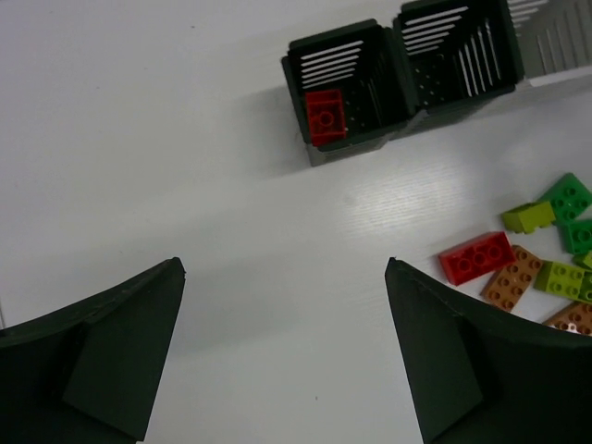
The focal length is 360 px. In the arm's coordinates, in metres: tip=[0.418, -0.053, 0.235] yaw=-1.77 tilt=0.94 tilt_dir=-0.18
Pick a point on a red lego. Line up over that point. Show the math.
Red lego: at (472, 259)
Where the gripper would land: (299, 255)
Gap right in the picture ≈ 0.168 m
Gap up in the picture ≈ -0.006 m
Picture right, in the arm's axes = (cos(yaw), sin(yaw)) = (cos(-1.77), sin(-1.77)) = (-0.198, -0.980)
Picture up, in the arm's axes = (-sin(yaw), cos(yaw)) = (0.980, -0.198)
Move = gap right × picture right + gap up × picture up = 0.168 × (-0.198, -0.980) + (-0.006) × (0.980, -0.198) = (-0.039, -0.163) m
Goal = tip + move = (0.418, -0.053) + (-0.039, -0.163) = (0.379, -0.216) m
Length of the move = √((-0.039)² + (-0.163)²) = 0.168 m
Lined up already (within 0.02 m)? 0.168 ≥ 0.02, so no
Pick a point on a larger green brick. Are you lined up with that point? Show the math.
Larger green brick: at (560, 279)
Where the gripper would land: (299, 255)
Gap right in the picture ≈ 0.255 m
Gap up in the picture ≈ -0.027 m
Picture right, in the arm's axes = (cos(yaw), sin(yaw)) = (cos(-1.77), sin(-1.77)) = (-0.198, -0.980)
Picture up, in the arm's axes = (-sin(yaw), cos(yaw)) = (0.980, -0.198)
Move = gap right × picture right + gap up × picture up = 0.255 × (-0.198, -0.980) + (-0.027) × (0.980, -0.198) = (-0.077, -0.245) m
Goal = tip + move = (0.418, -0.053) + (-0.077, -0.245) = (0.341, -0.298) m
Length of the move = √((-0.077)² + (-0.245)²) = 0.257 m
Lined up (within 0.02 m)? 0.257 ≥ 0.02, so no
